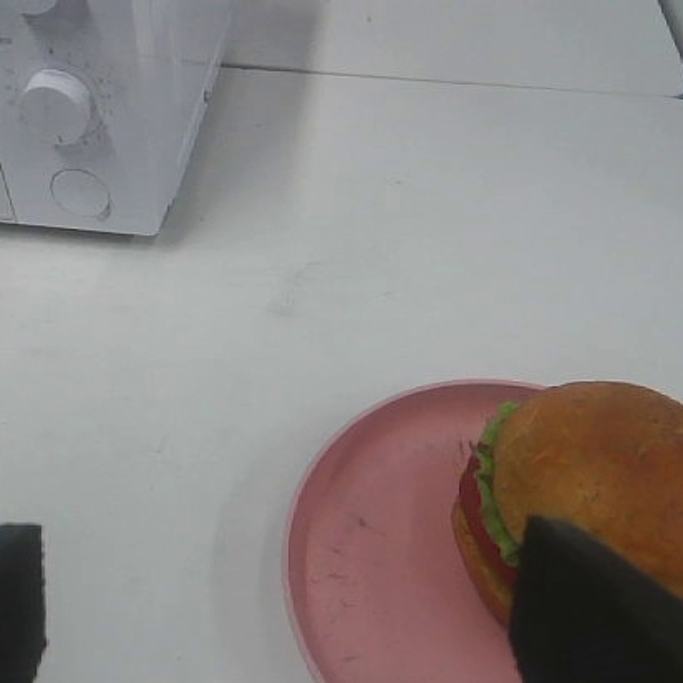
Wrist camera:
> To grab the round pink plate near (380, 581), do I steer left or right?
right
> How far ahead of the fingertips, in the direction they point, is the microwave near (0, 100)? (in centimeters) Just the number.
39.1
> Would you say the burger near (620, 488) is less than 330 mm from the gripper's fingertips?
Yes.
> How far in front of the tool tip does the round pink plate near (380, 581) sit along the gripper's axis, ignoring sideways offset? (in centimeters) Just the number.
22.1
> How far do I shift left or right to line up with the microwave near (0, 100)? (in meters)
left 0.149
